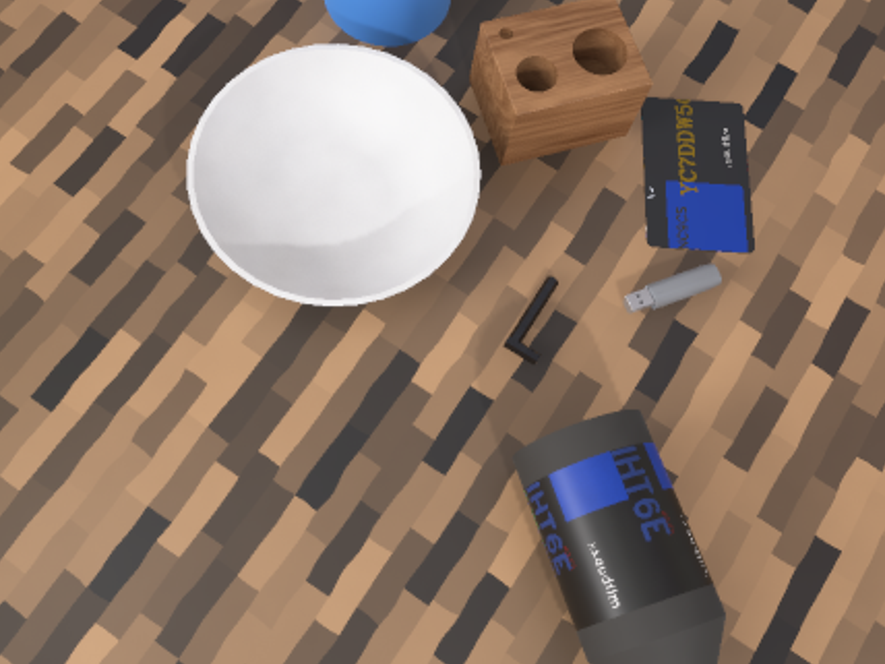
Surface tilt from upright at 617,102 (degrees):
1 deg
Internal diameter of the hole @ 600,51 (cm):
2.7 centimeters
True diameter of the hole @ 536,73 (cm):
2.0 centimeters
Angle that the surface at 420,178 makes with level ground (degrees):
31 deg
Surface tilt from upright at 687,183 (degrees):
90 deg
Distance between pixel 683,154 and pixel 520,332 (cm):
13.5 centimeters
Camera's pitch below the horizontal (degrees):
70 deg
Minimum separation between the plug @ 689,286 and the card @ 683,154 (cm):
1.0 centimeters
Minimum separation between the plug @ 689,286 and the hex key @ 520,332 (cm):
3.2 centimeters
